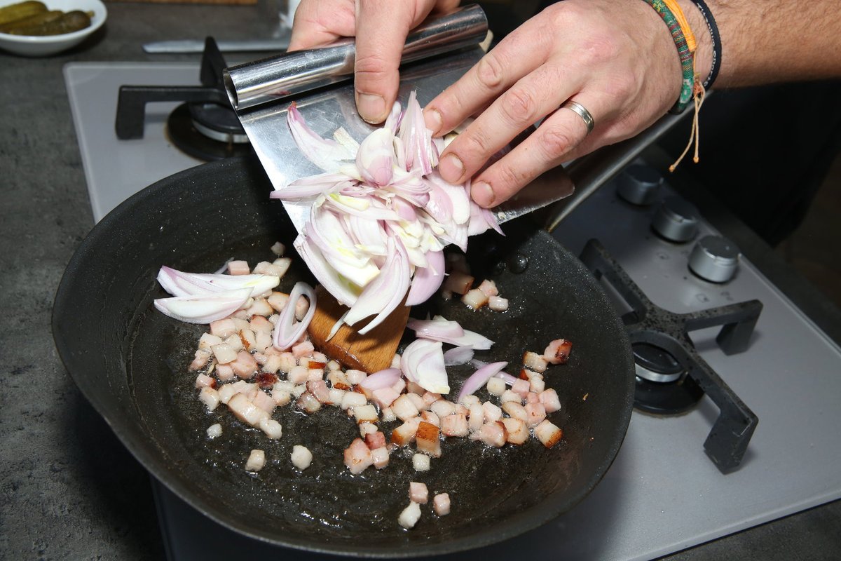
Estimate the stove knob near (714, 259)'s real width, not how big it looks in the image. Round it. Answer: roughly 4 cm
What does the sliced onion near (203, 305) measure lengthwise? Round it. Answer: roughly 5 cm
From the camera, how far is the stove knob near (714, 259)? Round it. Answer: roughly 82 cm
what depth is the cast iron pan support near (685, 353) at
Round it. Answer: roughly 71 cm
